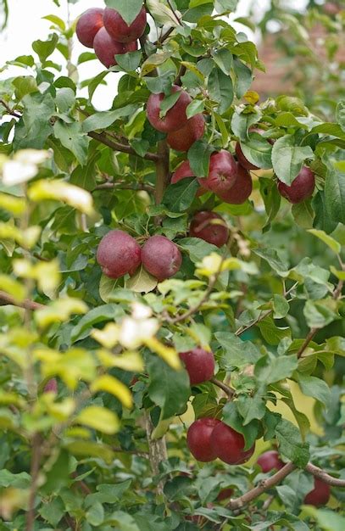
Next: overall length of the cluster of red apples at pixel (134,255). -> 0.5 feet
Width of the green leaf at pixel (168,387) please. -> 0.2 feet
Camera-to-green leaf at pixel (168,387) range? -> 5.9 feet
Does the ripe red apple at pixel (119,254) fit in 0.1 feet of space side to side? Write 1 for yes and 0 for no. -> 0
